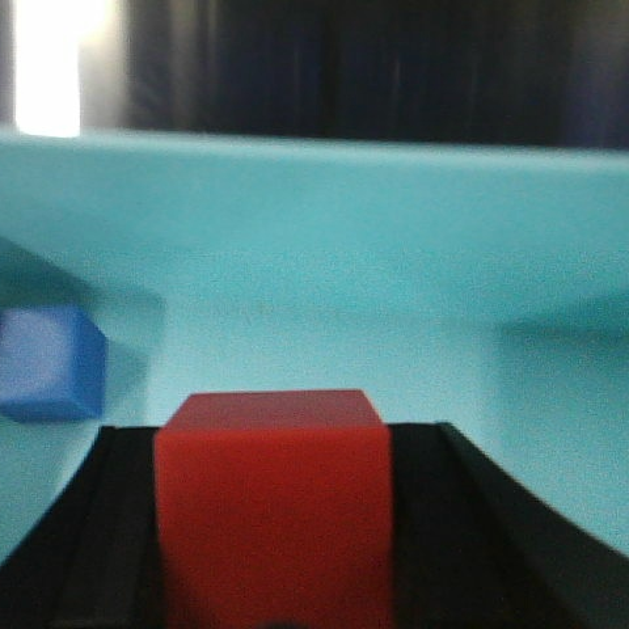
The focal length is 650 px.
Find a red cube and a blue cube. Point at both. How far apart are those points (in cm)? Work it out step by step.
Red cube: pixel (273, 524), depth ≈ 8.7 cm
Blue cube: pixel (43, 363), depth ≈ 22.7 cm
Gap across the image ≈ 8.1 cm
Depth gap = 22.7 - 8.7 = 14.0 cm
Total distance = √(gap across the image² + depth gap²) = √(8.1² + 14.0²) = 16.2 cm
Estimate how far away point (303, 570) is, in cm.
8.9
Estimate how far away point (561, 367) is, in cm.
25.5
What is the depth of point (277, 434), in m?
0.09
